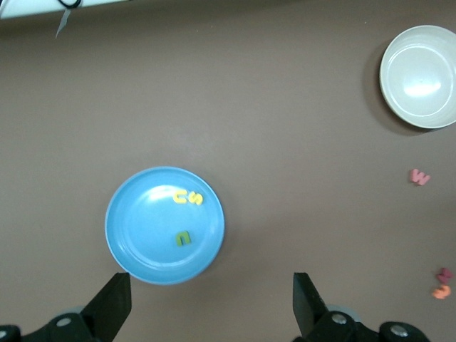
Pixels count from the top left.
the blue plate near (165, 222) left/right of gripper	Left.
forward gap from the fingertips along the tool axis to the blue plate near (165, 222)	31.6 centimeters.
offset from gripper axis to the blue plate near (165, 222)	10.3 centimeters to the left, 5.1 centimeters down.
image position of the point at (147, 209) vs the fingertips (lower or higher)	Higher.
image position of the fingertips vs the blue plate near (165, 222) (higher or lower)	Lower.
